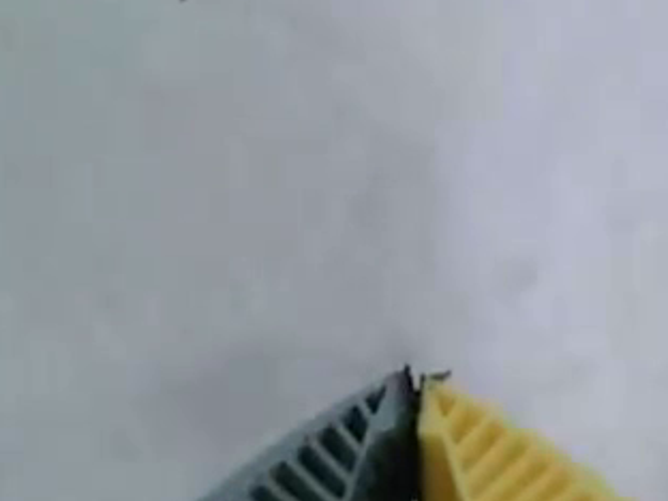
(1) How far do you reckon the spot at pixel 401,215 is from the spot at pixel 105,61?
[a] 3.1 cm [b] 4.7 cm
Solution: b
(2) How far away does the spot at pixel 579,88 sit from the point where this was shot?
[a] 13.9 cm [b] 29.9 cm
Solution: a
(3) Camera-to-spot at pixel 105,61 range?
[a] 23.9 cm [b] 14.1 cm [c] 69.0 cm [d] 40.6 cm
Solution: b
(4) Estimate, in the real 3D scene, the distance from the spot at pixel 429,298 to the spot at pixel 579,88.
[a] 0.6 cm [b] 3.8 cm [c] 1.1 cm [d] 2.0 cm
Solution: b
